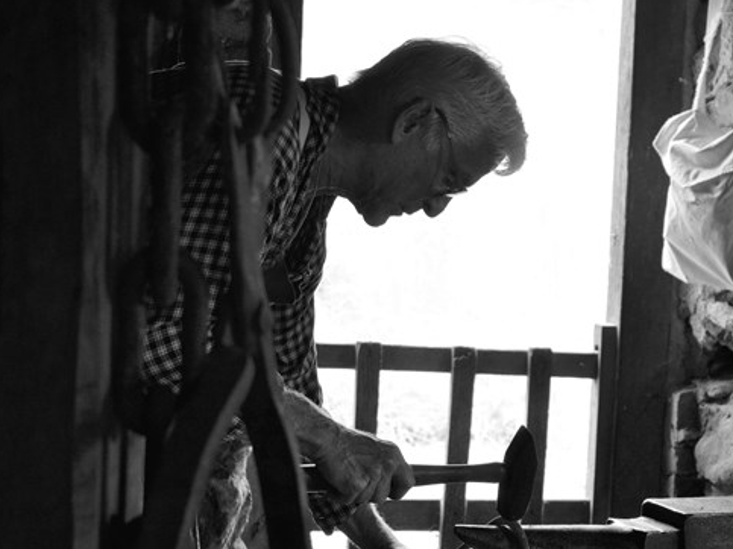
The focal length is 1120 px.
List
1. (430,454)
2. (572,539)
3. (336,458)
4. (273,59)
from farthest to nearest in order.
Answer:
(430,454), (273,59), (336,458), (572,539)

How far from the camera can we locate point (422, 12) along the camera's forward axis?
22.1ft

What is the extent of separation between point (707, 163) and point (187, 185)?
1.62 m

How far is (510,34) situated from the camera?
6.67 metres

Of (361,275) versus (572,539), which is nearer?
(572,539)

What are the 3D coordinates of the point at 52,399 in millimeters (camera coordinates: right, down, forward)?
(-192, 77, 693)

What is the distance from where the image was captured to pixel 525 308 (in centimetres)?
681

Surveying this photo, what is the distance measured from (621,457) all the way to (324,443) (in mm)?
1788

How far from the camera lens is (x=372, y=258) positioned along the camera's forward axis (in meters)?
6.94

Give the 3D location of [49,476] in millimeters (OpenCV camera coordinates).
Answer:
(-194, 124, 692)

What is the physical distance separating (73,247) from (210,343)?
86 cm

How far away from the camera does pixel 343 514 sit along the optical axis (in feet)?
6.43

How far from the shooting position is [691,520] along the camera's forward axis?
1390mm

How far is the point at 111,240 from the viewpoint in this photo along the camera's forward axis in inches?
27.9

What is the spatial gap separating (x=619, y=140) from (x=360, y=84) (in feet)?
5.04

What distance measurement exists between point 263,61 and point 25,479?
300 mm

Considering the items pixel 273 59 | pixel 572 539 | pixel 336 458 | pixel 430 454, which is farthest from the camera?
pixel 430 454

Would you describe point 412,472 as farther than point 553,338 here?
No

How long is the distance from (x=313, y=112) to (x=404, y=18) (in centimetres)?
503

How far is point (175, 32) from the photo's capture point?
5.21 feet

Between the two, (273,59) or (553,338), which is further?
(553,338)

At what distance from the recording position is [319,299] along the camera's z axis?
6.80 meters

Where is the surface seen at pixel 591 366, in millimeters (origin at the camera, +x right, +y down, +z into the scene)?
(658, 269, 3259)
